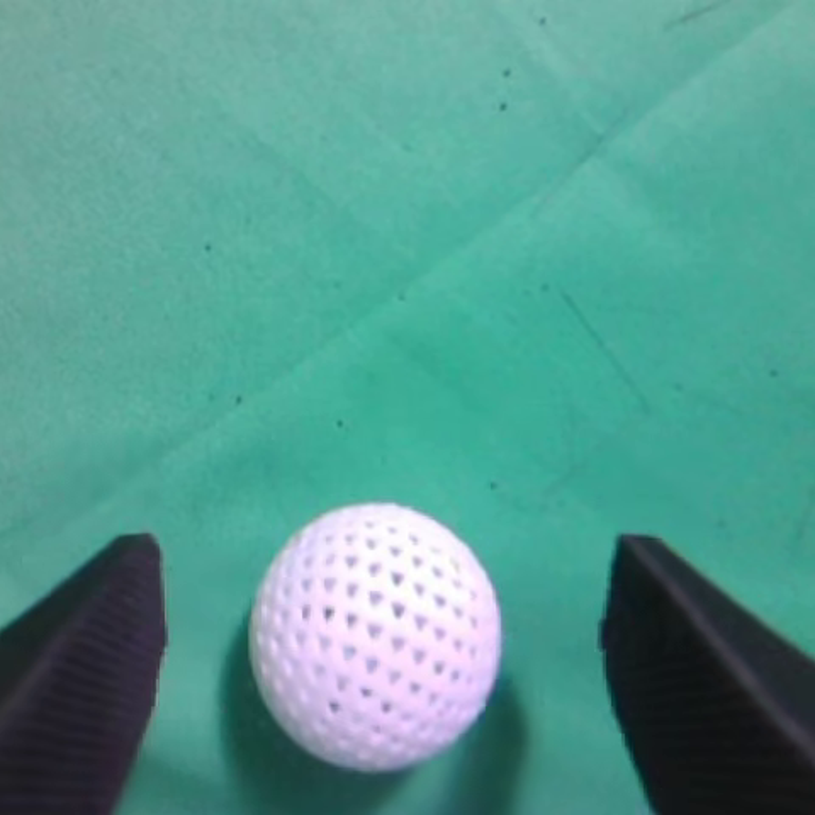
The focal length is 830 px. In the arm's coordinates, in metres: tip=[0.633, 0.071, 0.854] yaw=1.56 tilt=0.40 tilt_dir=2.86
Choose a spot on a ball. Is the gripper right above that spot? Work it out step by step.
Ball: pixel (374, 637)
Going straight down, the gripper lands at: (392, 599)
Gap right in the image ≈ -0.003 m
Gap up in the image ≈ -0.004 m
Image right, in the arm's axes = (cos(yaw), sin(yaw)) = (cos(1.56), sin(1.56)) = (0.011, 1.000)
Image up, in the arm's axes = (-sin(yaw), cos(yaw)) = (-1.000, 0.011)
Move = gap right * image right + gap up * image up = -0.003 * (0.011, 1.000) + (-0.004) * (-1.000, 0.011) = (0.004, -0.003) m
New position = tip + move = (0.633, 0.071) + (0.004, -0.003) = (0.637, 0.068) m
Distance to move = sqrt(0.004^2 + (-0.003)^2) = 0.005 m
Lined up (within 0.02 m)? 0.005 < 0.02, so yes
